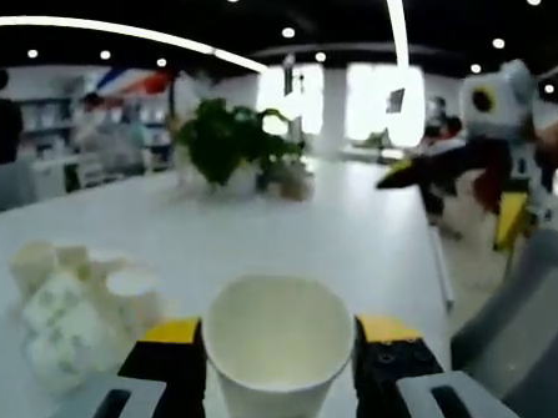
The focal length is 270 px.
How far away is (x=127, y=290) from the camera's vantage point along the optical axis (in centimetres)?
19.1

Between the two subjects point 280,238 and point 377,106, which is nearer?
point 280,238

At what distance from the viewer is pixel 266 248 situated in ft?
1.584

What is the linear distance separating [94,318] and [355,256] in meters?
0.410

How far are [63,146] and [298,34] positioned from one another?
15.721 ft

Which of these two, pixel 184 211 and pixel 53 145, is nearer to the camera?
pixel 184 211

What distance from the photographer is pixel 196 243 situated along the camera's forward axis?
1.589 ft

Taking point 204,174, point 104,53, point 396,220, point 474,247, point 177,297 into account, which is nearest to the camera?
point 177,297

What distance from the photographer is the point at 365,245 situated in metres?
0.505

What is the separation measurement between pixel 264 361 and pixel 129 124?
426.1 cm

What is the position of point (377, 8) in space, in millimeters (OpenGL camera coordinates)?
(1398, 2791, -2738)

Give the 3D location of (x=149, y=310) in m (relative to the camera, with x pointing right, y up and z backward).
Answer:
(-0.112, -0.088, -0.199)

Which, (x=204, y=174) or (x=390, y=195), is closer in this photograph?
(x=204, y=174)

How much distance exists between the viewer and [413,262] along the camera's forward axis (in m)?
0.431

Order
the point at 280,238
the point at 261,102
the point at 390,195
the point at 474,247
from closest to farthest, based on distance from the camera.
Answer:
the point at 280,238 → the point at 390,195 → the point at 474,247 → the point at 261,102

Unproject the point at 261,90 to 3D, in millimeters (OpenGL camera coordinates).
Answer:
(-415, 2897, -6054)

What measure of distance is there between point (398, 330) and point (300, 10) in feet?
14.116

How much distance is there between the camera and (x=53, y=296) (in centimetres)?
19.1

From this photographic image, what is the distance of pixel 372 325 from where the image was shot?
9.4 cm

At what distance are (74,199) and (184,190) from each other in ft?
1.413

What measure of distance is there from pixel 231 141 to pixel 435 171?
0.555 m

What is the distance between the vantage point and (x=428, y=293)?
33.5cm

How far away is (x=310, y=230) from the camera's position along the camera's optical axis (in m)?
0.578
